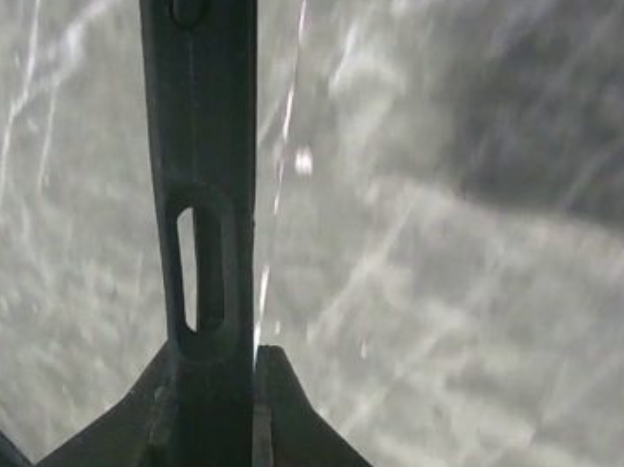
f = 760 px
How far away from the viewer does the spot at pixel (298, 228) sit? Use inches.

9.4 in

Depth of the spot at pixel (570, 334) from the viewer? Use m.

0.188 m

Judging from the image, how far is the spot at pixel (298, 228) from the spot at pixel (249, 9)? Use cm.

16.0 cm

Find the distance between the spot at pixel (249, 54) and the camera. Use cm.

8.2 cm

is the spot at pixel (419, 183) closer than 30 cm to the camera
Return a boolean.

true

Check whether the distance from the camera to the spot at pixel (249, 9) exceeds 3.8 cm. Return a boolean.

true

